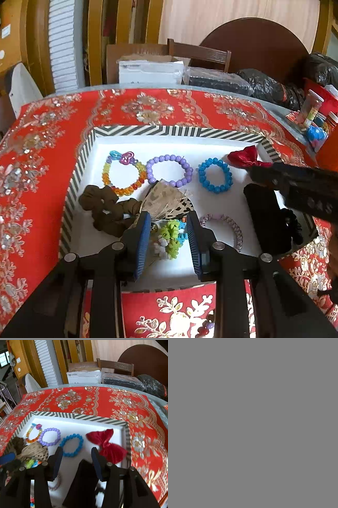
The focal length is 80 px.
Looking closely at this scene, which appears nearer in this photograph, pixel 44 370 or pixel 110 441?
pixel 110 441

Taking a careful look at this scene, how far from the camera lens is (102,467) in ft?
0.245

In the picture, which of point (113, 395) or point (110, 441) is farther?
point (113, 395)

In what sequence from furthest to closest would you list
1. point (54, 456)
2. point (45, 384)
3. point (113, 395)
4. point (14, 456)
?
point (45, 384) > point (113, 395) > point (14, 456) > point (54, 456)

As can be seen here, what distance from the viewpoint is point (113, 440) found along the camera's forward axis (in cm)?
19.0

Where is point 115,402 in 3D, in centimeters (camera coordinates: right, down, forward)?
(13.4, -9.0, 30.6)

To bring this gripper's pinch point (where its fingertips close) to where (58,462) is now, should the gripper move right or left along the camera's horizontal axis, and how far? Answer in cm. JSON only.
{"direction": "left", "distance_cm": 2.0}

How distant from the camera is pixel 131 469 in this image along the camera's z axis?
0.065 m

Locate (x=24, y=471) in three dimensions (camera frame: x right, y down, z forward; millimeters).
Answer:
(-59, 48, 52)

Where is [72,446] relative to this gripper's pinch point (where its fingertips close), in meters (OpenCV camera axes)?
(-0.015, 0.012, 0.061)

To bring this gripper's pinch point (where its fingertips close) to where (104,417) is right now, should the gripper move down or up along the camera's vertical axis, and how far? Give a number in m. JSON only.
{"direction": "up", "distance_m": 0.060}

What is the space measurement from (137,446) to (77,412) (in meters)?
0.224

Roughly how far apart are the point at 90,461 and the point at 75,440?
6.6 cm

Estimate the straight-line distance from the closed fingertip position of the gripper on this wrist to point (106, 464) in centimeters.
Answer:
6.2

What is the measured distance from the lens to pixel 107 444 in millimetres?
161

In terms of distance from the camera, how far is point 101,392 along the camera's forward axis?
1.204ft

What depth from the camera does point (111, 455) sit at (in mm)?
141

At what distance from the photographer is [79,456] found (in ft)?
0.558

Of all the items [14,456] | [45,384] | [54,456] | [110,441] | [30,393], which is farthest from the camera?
[45,384]

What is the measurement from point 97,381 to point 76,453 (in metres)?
0.516

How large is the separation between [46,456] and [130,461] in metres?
0.189

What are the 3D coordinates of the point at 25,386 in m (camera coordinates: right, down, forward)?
(-0.823, -0.573, 0.822)

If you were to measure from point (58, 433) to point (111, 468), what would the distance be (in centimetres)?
17.7

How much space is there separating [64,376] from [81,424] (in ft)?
3.075

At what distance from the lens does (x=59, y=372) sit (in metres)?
0.954

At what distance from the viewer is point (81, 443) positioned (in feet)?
0.611

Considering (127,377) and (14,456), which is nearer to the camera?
(14,456)
